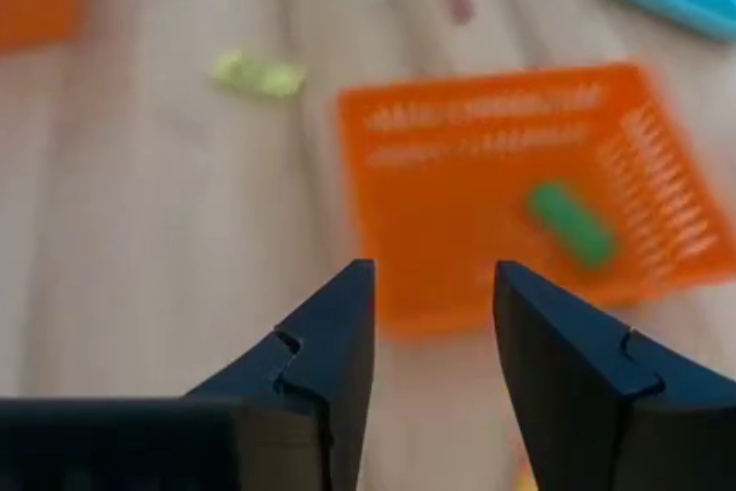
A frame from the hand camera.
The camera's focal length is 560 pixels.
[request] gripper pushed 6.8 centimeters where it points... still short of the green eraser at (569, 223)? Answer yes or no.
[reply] yes
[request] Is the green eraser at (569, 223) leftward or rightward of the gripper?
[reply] right
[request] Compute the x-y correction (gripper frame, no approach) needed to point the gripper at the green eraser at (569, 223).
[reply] 7.7 centimeters to the right and 5.7 centimeters down
